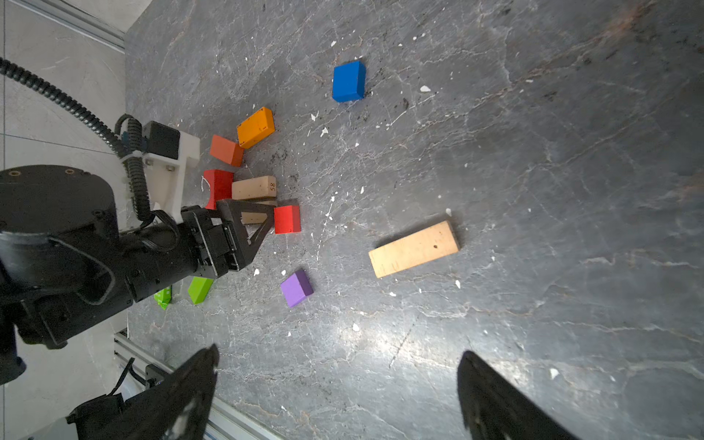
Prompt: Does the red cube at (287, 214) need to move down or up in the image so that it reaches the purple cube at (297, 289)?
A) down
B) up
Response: A) down

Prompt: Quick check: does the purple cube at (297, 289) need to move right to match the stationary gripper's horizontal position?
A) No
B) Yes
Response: B) Yes

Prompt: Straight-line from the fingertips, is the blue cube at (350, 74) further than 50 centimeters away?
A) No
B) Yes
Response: A) No

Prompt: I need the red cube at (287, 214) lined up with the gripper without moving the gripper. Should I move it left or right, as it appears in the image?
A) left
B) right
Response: B) right

